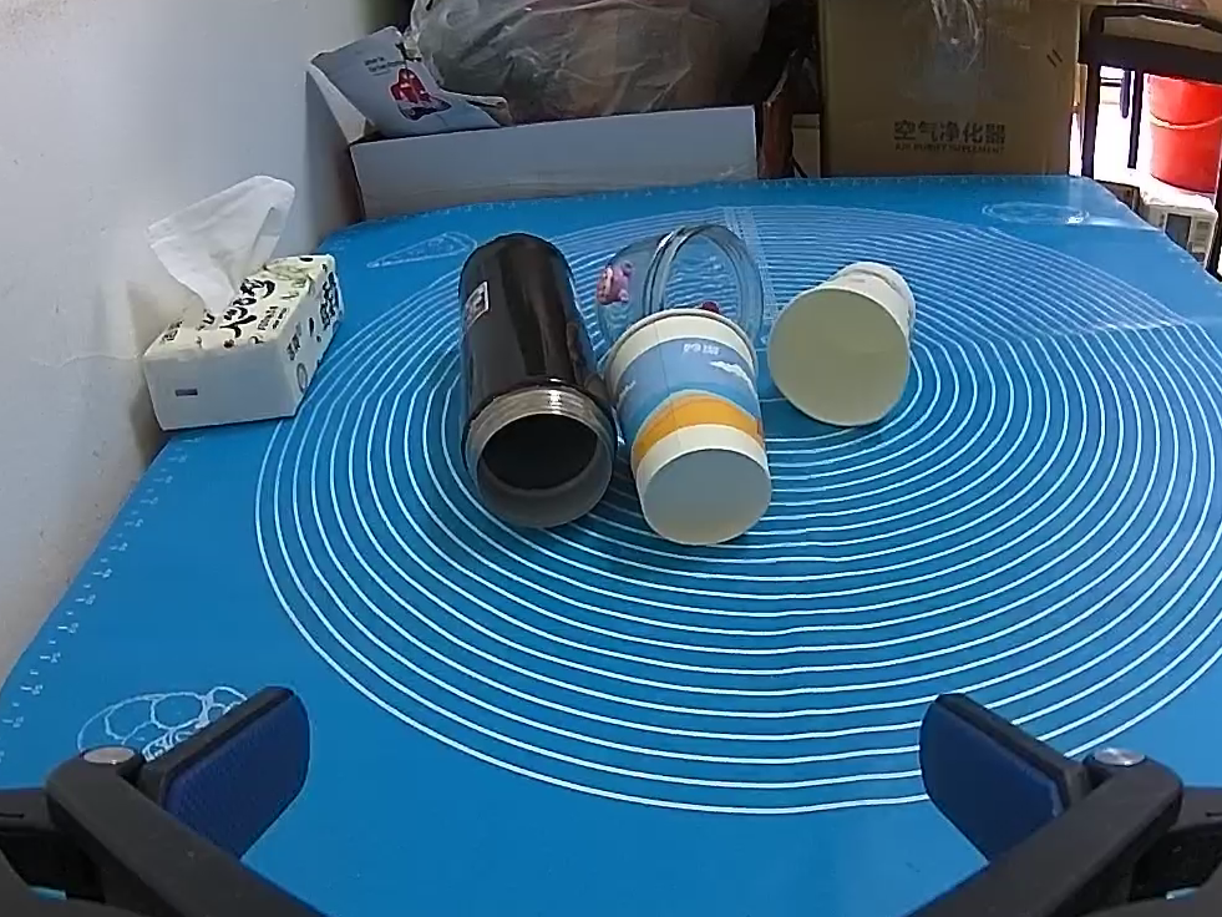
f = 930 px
Input: Which side edge of the image is the tissue box near (246, 363) not close to, left or right?
Output: right
Input: Does a leftward nudge carry the tissue box near (246, 363) away from the centre or toward the centre of the image?
Output: away from the centre
